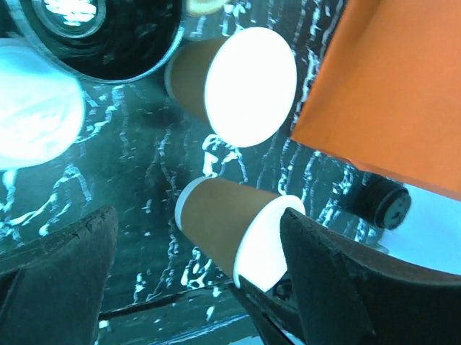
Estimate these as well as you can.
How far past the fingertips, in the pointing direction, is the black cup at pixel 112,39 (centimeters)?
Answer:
13.2 cm.
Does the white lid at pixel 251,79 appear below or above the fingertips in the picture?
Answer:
Above.
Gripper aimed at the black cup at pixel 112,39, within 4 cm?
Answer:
No.
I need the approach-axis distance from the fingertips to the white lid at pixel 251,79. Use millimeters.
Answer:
119 mm.
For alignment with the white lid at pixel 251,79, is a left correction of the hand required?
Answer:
No.
